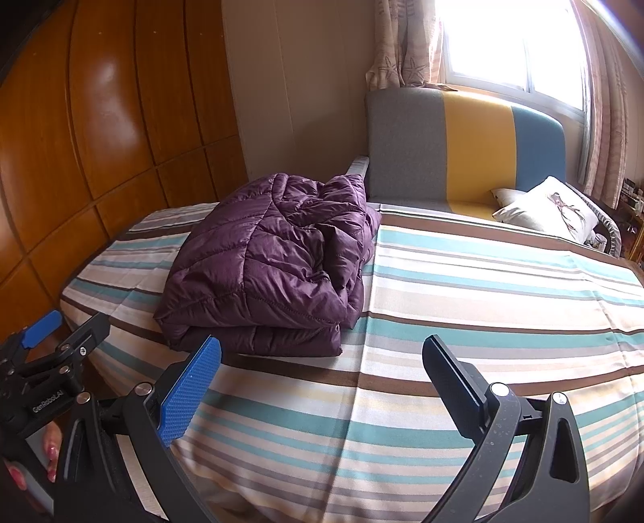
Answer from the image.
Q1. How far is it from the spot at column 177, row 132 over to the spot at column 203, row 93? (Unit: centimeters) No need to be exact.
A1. approximately 34 centimeters

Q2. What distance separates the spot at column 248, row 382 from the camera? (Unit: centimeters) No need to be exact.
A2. approximately 22 centimeters

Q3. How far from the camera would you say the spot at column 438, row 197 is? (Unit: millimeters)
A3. approximately 988 millimeters

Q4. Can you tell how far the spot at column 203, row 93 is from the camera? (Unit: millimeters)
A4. approximately 1110 millimeters

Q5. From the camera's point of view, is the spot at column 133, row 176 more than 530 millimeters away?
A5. yes

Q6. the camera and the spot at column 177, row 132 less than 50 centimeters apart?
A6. no

